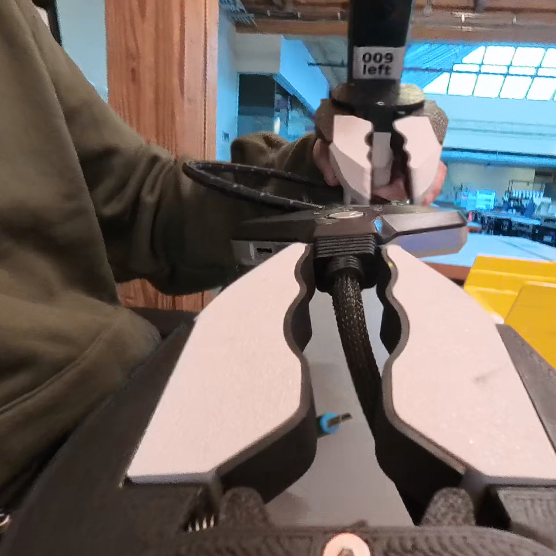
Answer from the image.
Input: The point at <46, 396> to the point at <95, 396>, how far? I need it in meters. Answer in JSON.
Output: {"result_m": 0.049}
Input: The point at <222, 477> to the point at <418, 435>, how far? I need it in meters. Answer in JSON.
Output: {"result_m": 0.032}
Input: The point at <14, 382> to the point at <159, 441>, how far? I need it in meters. Answer in JSON.
Output: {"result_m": 0.227}
Input: What's the camera's distance to the point at <95, 396>? I need it in meters. Answer in JSON.
Output: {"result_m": 0.317}
Input: Work out how far the point at <222, 477> is from the camera's viewpoint. I need it in meters. Answer in JSON.
Output: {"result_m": 0.066}
Input: Which of the point at <14, 382> and the point at <159, 441> is at the greater distance from the camera? Answer in JSON.
Output: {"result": "point at <14, 382>"}
Input: What is the depth value of the point at <46, 396>? I need it in meters. Answer in JSON.
Output: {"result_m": 0.271}
Input: In this photo, does the point at <418, 435> lie less than 0.03 metres from the point the shot was taken from? Answer in JSON.
Output: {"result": false}
